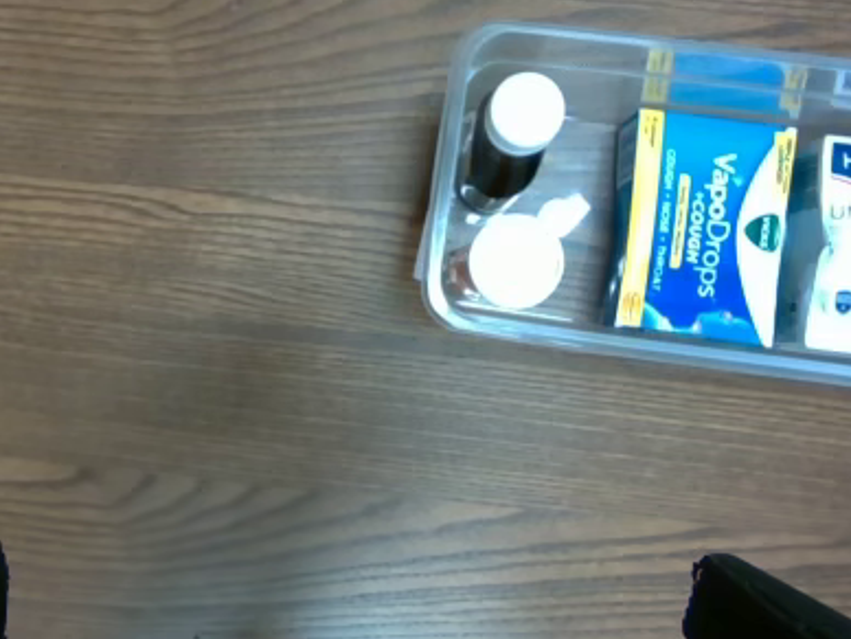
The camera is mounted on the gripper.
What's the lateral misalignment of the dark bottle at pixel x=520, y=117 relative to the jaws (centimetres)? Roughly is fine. Just about 7 centimetres to the right.
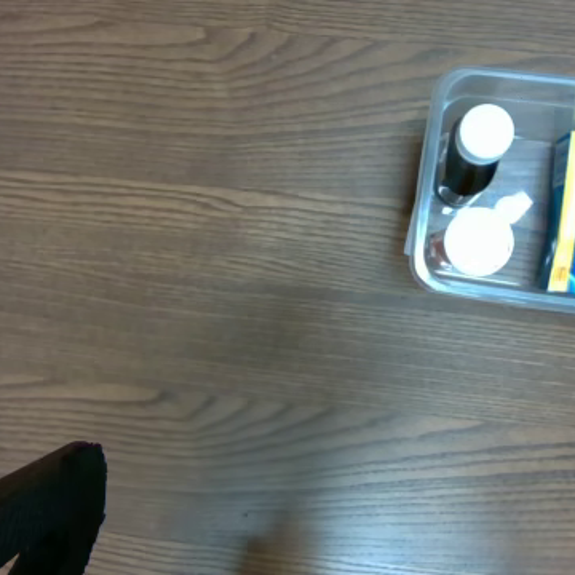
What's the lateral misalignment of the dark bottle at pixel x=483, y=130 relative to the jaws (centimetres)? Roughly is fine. Just about 7 centimetres to the right.
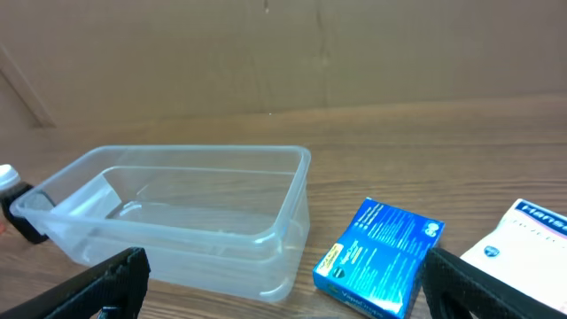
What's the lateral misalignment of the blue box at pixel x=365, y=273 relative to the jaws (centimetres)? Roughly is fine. Just about 7 centimetres to the right.
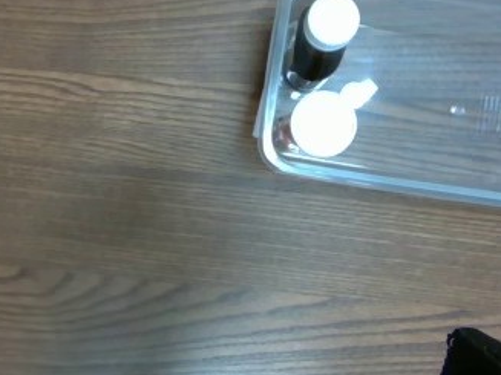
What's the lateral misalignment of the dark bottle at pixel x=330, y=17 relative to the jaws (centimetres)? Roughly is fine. Just about 7 centimetres to the right.
